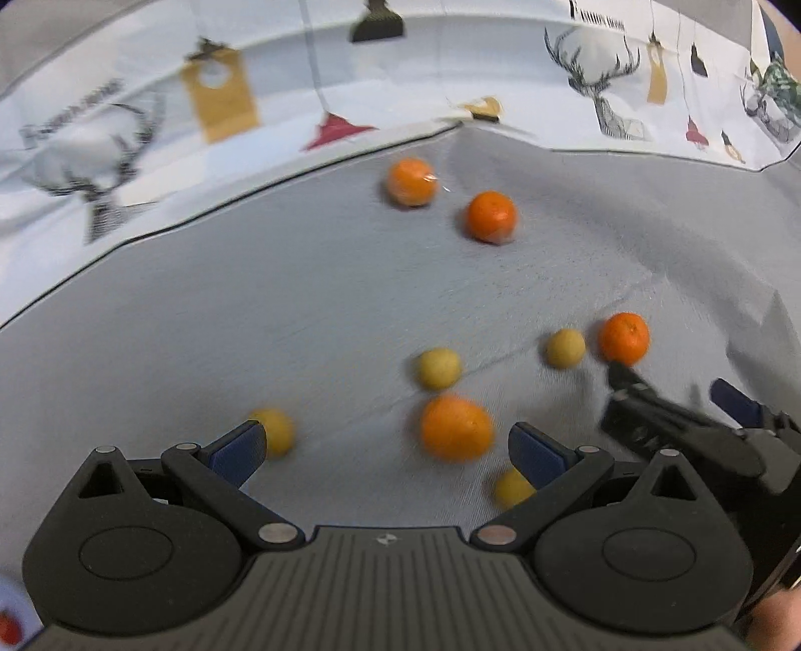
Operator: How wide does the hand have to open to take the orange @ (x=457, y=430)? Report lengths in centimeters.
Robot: 3.9
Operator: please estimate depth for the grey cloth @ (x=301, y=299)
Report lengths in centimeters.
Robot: 24.4
